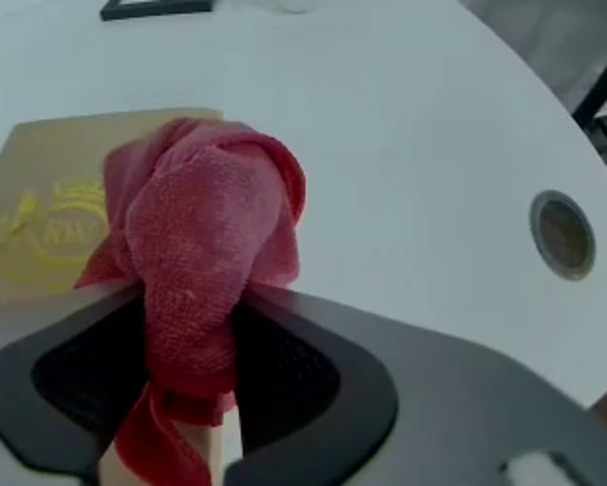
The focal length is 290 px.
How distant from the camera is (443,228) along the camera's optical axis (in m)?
0.197

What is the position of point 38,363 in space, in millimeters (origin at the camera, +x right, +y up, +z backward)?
(-52, -31, -48)

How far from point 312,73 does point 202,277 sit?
217mm

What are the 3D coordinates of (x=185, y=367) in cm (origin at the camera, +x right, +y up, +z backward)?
(-3.4, -4.1, -9.1)

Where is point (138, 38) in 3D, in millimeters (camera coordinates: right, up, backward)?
(-169, 217, -230)

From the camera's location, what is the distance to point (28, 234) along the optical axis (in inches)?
4.32

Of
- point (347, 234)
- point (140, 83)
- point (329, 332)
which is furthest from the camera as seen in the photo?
point (140, 83)

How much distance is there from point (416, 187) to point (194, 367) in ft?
0.569

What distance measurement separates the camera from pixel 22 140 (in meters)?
0.125

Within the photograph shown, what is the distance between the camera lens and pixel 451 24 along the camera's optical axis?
0.291m

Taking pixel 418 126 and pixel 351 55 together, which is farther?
pixel 351 55

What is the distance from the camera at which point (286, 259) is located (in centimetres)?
12.5

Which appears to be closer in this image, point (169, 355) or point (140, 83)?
point (169, 355)

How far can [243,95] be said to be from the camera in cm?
21.6

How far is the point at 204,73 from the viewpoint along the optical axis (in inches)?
8.68

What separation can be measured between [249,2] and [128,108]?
20.8 cm

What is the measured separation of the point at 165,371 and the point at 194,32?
1.008ft

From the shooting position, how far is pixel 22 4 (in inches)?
8.75

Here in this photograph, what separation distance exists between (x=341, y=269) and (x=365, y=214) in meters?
0.038

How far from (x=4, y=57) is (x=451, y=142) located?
51.0 centimetres

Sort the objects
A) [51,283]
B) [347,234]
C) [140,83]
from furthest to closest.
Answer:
[140,83], [347,234], [51,283]

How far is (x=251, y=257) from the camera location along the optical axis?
99mm

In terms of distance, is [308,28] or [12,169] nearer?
[12,169]
